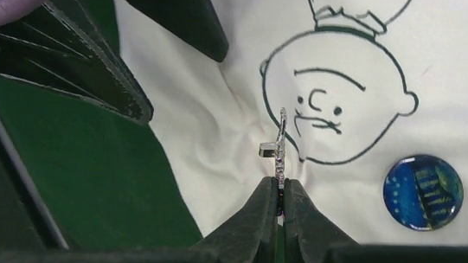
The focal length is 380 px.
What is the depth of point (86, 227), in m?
0.307
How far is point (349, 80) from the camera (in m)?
0.238
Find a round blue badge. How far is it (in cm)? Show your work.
Location: (423, 187)
Endpoints: (383, 192), (462, 192)
Span in the image = 462 - 383 = 79 px
Real span ≈ 4.3 cm
Distance = focal length · real span / span in the image = 380 · 4.3 / 79 = 20.7 cm
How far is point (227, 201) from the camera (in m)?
0.261
